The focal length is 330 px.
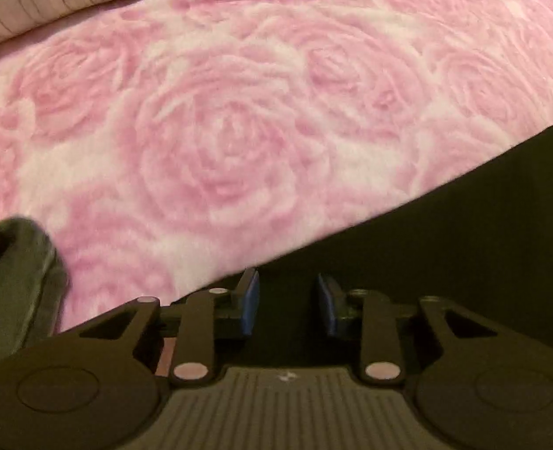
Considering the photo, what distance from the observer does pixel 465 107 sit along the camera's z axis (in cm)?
20.6

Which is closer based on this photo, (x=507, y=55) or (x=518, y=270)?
(x=518, y=270)

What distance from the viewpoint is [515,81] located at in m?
0.23

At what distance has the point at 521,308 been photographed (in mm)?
154

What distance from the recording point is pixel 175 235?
161mm

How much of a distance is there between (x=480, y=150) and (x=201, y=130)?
0.613 feet

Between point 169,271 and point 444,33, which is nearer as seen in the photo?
point 169,271

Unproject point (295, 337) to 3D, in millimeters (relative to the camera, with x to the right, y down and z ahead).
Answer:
(8, 51, 144)

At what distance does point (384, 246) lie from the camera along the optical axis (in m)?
0.17

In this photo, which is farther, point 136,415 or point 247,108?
point 247,108

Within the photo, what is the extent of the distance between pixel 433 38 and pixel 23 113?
1.109ft

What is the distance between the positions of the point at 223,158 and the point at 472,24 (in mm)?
296

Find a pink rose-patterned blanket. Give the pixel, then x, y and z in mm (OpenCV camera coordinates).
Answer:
(223,129), at (-31, -56, 184)

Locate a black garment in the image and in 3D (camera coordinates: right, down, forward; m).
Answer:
(491,234), at (0.130, 0.007, 0.168)

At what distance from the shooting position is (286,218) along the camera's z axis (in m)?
0.17

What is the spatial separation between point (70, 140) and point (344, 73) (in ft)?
0.62

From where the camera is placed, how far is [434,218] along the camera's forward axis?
0.17 metres

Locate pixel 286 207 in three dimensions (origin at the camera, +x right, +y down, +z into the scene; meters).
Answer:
(0.005, -0.009, 0.171)

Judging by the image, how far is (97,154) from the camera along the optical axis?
17.1 centimetres
